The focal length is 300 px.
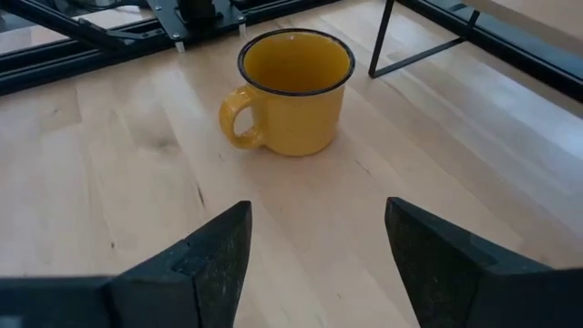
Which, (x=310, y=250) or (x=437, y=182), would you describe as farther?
(x=437, y=182)

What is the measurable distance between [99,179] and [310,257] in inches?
9.35

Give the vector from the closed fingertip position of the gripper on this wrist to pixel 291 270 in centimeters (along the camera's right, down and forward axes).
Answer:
(-0.9, 7.3, 14.7)

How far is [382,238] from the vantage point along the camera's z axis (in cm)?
27.4

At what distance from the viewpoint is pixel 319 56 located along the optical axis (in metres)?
0.316

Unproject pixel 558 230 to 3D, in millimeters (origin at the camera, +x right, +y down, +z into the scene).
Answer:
(255, 62, 278)

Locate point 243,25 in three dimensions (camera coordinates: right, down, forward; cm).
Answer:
(-7.7, -22.8, 48.5)

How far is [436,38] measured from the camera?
485 millimetres

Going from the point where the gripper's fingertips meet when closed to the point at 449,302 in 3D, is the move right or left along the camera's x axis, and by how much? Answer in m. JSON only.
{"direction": "right", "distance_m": 0.028}

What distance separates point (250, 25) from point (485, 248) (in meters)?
0.526

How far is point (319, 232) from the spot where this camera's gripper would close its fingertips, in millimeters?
175

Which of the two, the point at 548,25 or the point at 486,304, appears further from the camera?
the point at 548,25

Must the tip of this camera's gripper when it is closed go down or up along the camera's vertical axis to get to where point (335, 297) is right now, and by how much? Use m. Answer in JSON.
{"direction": "down", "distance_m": 0.091}

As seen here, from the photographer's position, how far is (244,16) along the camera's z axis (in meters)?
0.486

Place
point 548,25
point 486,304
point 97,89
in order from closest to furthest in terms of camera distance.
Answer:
point 486,304
point 548,25
point 97,89

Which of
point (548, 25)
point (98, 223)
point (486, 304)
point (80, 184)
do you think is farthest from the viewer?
point (80, 184)

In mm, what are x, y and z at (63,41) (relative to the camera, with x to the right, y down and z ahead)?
(-342, -186, 441)

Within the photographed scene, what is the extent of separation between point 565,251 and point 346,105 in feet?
0.866

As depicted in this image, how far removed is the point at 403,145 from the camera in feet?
1.127

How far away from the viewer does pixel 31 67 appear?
409 millimetres

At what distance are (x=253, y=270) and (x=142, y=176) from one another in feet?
0.529

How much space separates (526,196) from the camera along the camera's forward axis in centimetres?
30.1

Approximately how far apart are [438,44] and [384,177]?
11.68 inches

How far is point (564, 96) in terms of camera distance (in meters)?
0.396

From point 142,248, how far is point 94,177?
4.32 inches

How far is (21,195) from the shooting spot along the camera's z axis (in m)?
0.303
